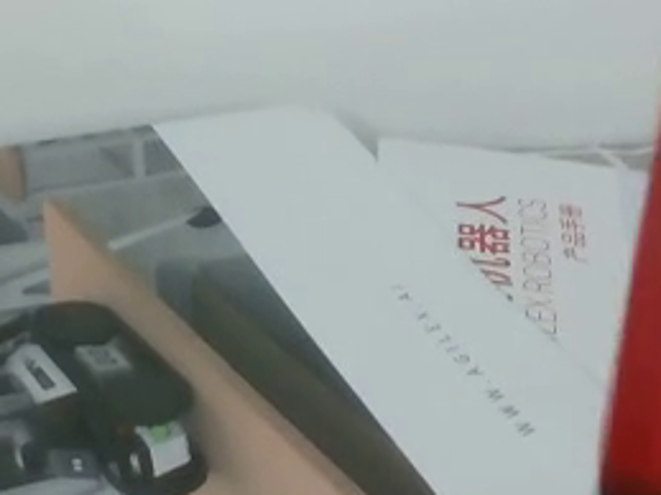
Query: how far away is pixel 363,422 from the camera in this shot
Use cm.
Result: 30.5
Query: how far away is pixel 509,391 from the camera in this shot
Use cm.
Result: 31.8
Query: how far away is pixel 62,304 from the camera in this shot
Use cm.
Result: 32.9
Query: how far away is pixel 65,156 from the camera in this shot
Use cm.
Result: 38.0
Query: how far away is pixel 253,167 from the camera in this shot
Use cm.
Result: 38.5
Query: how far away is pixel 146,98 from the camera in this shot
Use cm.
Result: 40.2
